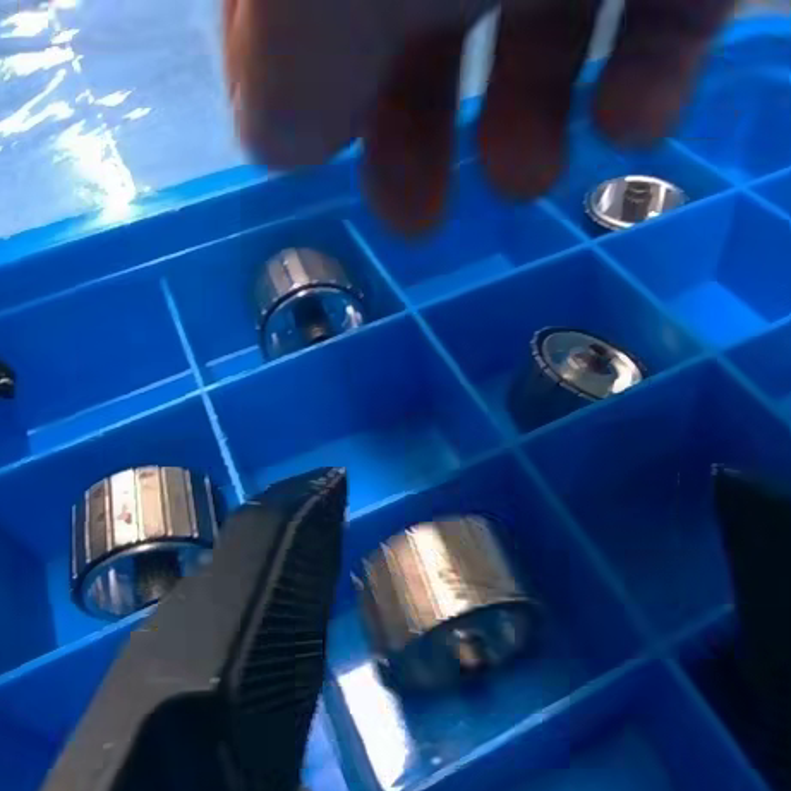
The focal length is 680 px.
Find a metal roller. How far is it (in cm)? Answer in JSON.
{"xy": [446, 609], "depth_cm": 12.1}
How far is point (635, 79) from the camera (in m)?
0.106
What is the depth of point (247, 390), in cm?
15.5
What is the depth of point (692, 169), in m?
0.210
